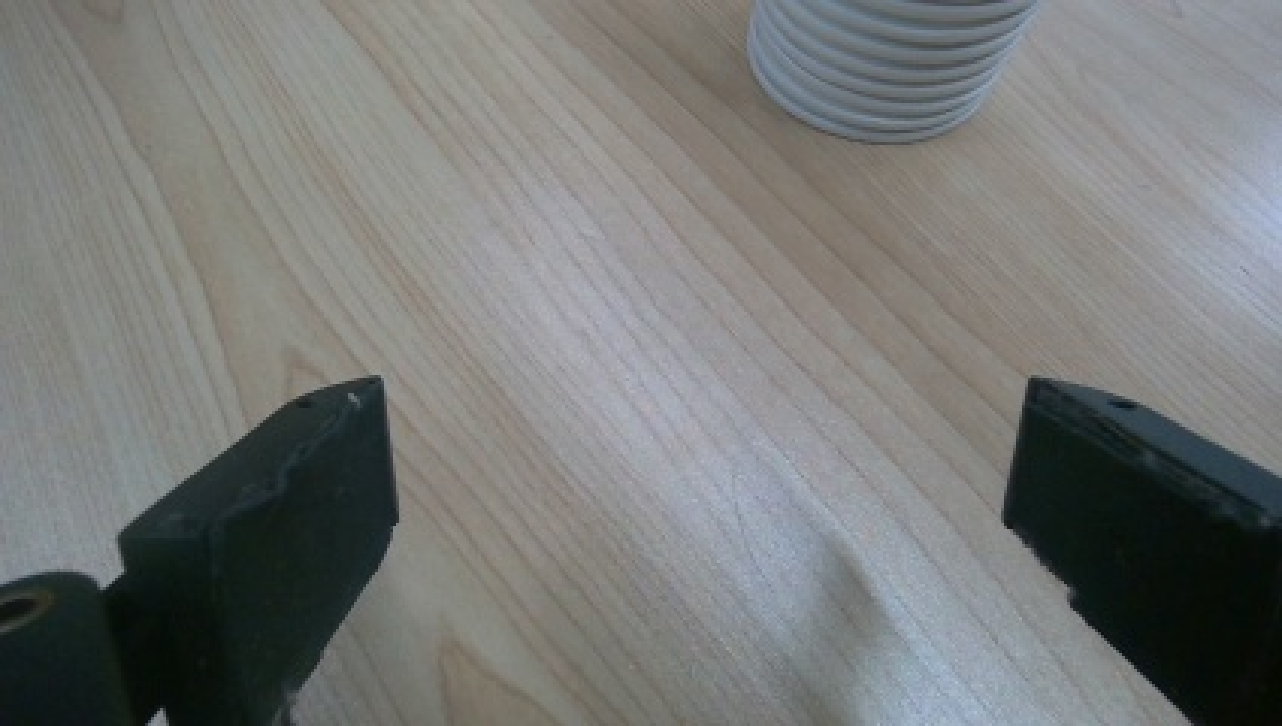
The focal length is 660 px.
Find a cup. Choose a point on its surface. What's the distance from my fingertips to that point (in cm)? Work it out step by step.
Where the fingertips would meet: at (691, 400), depth ≈ 11.2 cm
Cup: at (878, 68), depth ≈ 16.1 cm
Ahead = object depth − fingertip depth = 16.1 − 11.2 = 4.9 cm
Right of the fingertips ≈ 5.0 cm
Down from the fingertips ≈ -7.9 cm
Distance = √(ahead² + right² + down²) = √(4.9² + 5.0² + (-7.9)²) = 10.6 cm
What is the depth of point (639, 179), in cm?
17.3
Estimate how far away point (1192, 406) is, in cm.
14.7
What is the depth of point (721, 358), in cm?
14.9
